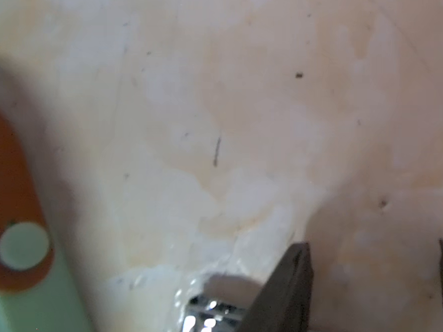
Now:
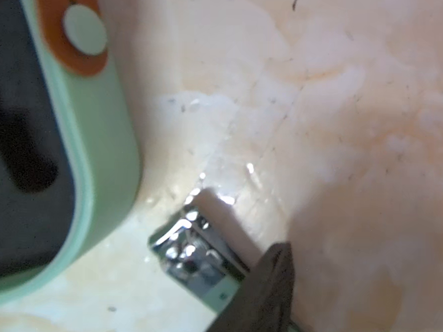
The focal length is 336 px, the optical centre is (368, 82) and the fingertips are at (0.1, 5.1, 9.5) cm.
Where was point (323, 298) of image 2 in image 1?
out of view
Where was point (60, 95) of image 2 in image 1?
out of view
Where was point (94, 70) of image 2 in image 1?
[36, 280]
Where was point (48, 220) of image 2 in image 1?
out of view
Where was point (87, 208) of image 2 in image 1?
out of view
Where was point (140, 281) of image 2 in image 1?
out of view
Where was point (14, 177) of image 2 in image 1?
out of view
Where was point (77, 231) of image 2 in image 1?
out of view
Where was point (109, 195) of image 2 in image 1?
out of view
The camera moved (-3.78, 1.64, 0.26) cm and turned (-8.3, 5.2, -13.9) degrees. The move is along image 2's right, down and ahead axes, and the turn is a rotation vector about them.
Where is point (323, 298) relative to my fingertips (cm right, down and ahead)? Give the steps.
Same point in image 1: out of view, so can't triangulate
Depth by eye ≈ 10.4 cm
Right of the camera ≈ -1.4 cm
Down from the camera ≈ 6.3 cm
Offset = (right, down, depth) − fingertips = (-1.4, 6.3, 10.4) − (0.1, 5.1, 9.5) = (-1.5, 1.2, 0.9) cm
Between the fingers? maybe
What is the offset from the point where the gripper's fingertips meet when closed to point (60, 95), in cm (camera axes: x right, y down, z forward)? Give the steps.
Same point in image 1: out of view, so can't triangulate
Depth by eye ≈ 8.1 cm
Right of the camera = (x − centre x) × depth / focal length = (60 − 368) × 8.1 / 336 = -7.4 cm
Down from the camera = (y − centre y) × depth / focal length = (95 − 82) × 8.1 / 336 = 0.3 cm
Offset = (right, down, depth) − fingertips = (-7.4, 0.3, 8.1) − (0.1, 5.1, 9.5) = (-7.5, -4.8, -1.4) cm
Between the fingers? no
